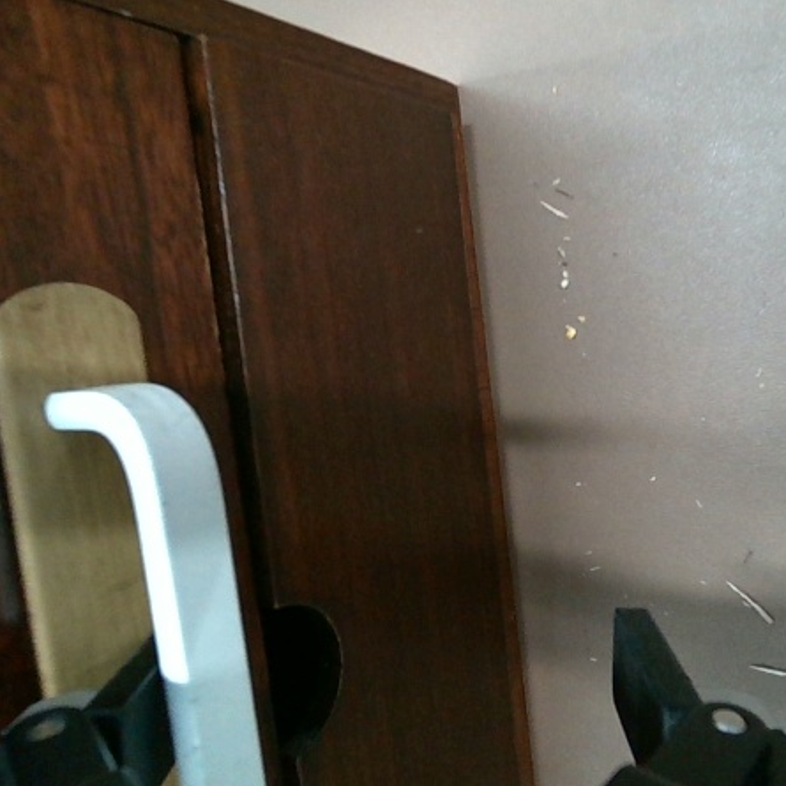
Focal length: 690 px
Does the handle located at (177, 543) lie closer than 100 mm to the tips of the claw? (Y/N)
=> Y
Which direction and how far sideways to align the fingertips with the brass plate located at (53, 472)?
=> Probably 0.07 m left.
